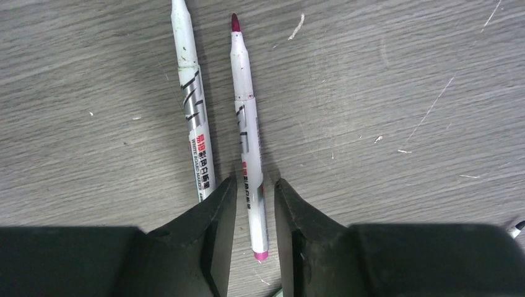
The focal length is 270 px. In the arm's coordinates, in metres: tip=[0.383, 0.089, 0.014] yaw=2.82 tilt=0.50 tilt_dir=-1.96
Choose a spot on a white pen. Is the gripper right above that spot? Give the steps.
White pen: pixel (190, 77)
Where the gripper would land: (253, 184)
Error right in the picture ~ -0.028 m
Error up in the picture ~ 0.059 m
Picture right, in the arm's axes = (cos(yaw), sin(yaw)) = (cos(2.82), sin(2.82)) = (-0.949, 0.316)
Picture up, in the arm's axes = (-sin(yaw), cos(yaw)) = (-0.316, -0.949)
Move = error right * picture right + error up * picture up = -0.028 * (-0.949, 0.316) + 0.059 * (-0.316, -0.949) = (0.008, -0.065) m
New position = tip + move = (0.383, 0.089) + (0.008, -0.065) = (0.391, 0.024) m
Length of the move = sqrt(0.008**2 + (-0.065)**2) = 0.065 m
Lined up (within 0.02 m)? 0.065 >= 0.02, so no
